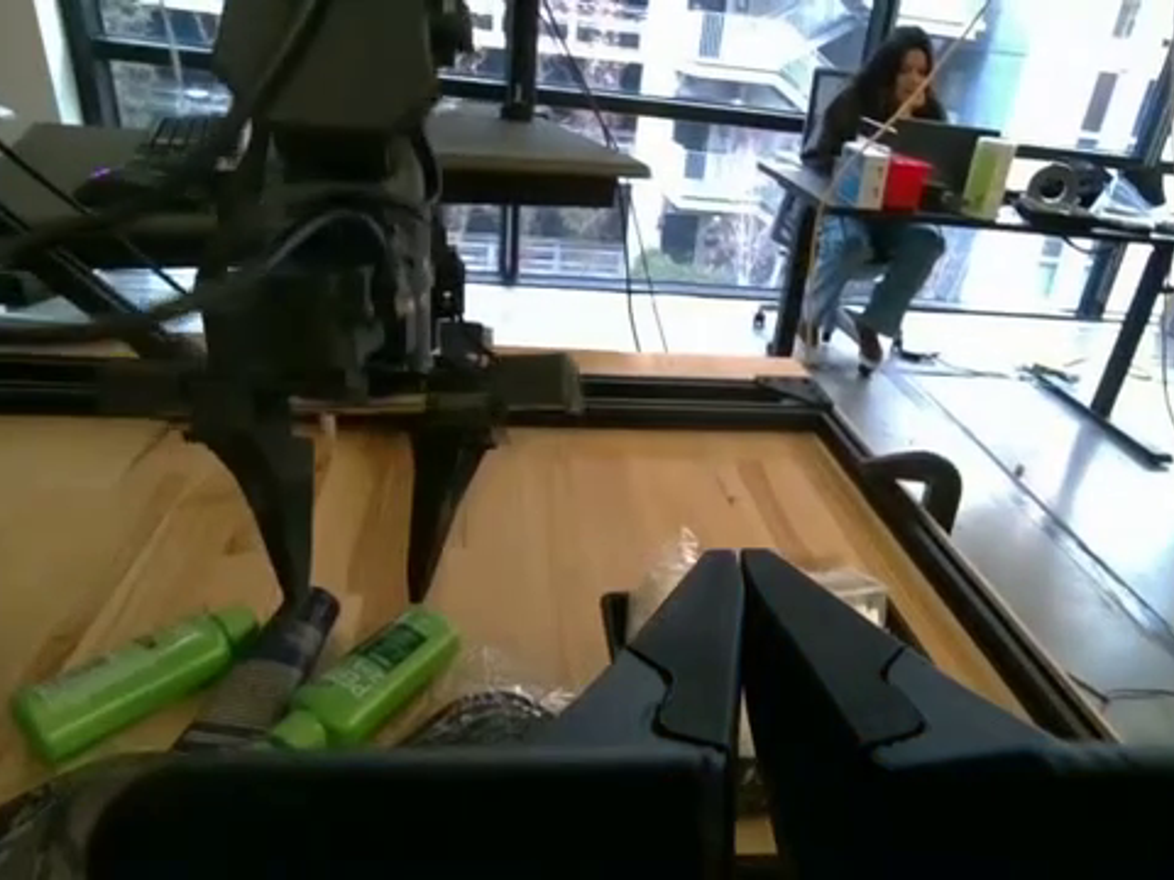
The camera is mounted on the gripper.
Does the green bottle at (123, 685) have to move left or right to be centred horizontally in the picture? Right
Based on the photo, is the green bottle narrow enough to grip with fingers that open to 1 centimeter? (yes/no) No
